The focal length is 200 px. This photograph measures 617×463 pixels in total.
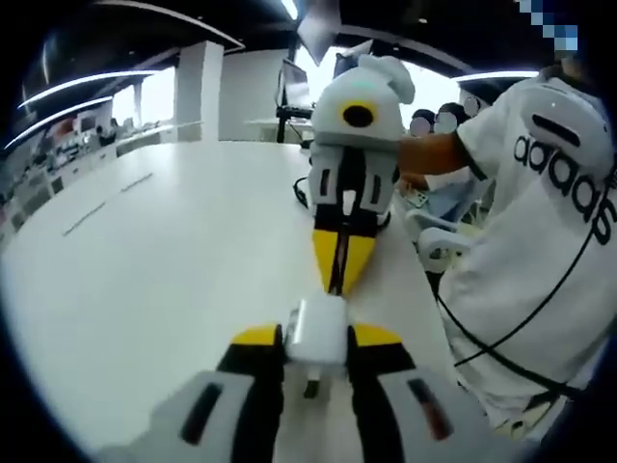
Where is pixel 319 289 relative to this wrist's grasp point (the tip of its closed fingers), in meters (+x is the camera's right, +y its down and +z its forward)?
(0.009, 0.001, 0.048)

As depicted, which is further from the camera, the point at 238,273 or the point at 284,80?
the point at 284,80

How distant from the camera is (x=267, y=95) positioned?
157.65 inches

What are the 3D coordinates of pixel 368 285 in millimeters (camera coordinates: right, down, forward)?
(53, 51, 182)

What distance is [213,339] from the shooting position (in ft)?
0.385

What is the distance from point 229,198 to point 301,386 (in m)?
0.282

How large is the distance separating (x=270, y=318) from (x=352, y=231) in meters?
0.093

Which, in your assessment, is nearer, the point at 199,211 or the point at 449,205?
the point at 199,211

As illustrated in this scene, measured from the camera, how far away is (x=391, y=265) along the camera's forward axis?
0.685 ft

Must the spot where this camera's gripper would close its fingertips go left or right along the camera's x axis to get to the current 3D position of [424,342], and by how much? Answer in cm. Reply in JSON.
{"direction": "right", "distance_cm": 9.4}

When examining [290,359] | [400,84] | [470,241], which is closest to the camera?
[290,359]

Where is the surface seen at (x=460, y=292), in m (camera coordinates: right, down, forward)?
(0.246, 0.103, 0.260)

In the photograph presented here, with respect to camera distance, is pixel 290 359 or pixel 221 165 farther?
pixel 221 165

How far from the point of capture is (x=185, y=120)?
127.37 inches

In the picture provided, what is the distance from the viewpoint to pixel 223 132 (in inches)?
178.63

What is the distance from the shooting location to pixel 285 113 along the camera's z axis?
81.9cm

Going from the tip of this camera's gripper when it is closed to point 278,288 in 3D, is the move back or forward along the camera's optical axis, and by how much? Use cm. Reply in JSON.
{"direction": "forward", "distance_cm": 4.3}

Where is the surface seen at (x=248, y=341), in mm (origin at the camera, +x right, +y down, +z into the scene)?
(-31, 54, 86)

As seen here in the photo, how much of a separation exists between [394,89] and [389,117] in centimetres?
2.8

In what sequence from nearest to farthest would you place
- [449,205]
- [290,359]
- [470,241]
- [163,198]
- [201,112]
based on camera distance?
[290,359], [163,198], [470,241], [449,205], [201,112]

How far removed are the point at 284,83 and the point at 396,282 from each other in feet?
2.848

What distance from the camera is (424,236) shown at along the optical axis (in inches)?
18.85

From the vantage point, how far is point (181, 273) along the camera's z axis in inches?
6.41

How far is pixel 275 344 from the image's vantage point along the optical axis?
86 millimetres

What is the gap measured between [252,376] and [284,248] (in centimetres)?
15.9

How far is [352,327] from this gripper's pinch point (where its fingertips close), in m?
0.033

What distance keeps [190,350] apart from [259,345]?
0.230ft
